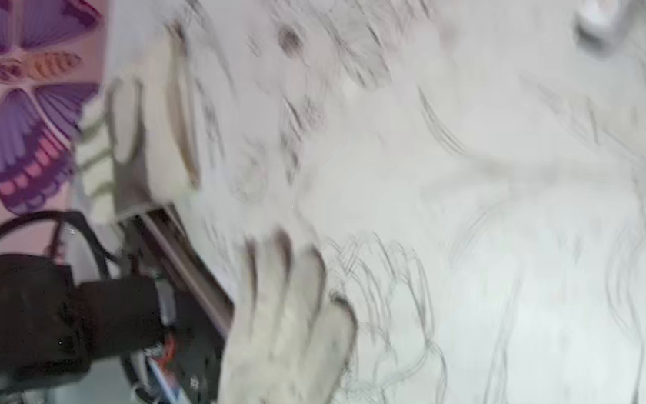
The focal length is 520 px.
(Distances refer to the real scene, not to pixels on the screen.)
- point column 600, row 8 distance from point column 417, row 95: 9.7 cm
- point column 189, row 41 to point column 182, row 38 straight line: 1.3 cm
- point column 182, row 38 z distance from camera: 45.6 cm
